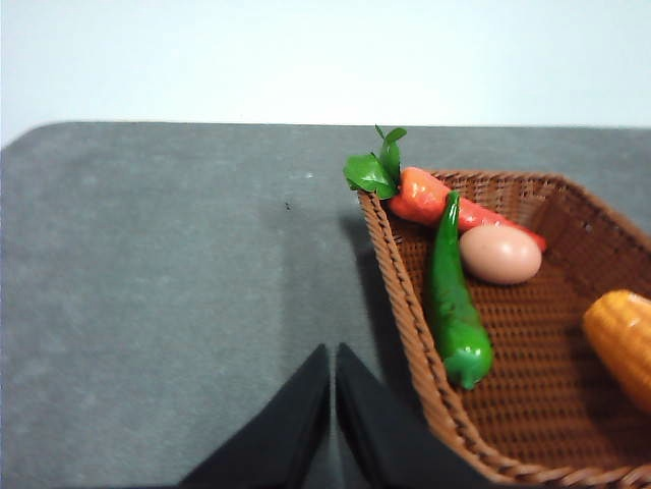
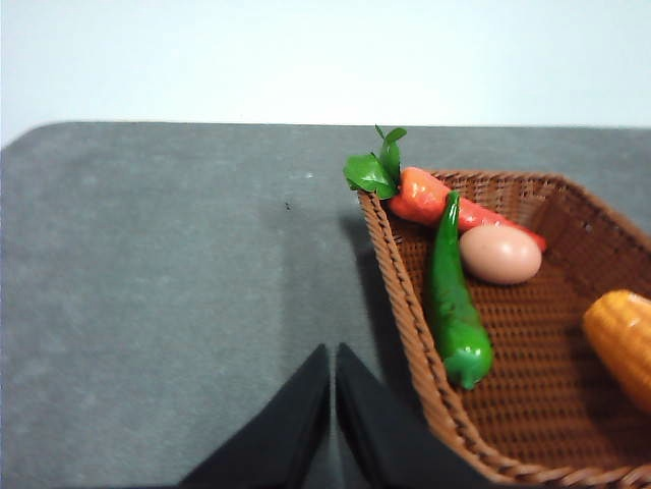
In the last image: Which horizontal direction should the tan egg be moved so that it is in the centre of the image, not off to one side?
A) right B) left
B)
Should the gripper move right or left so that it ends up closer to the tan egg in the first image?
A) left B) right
B)
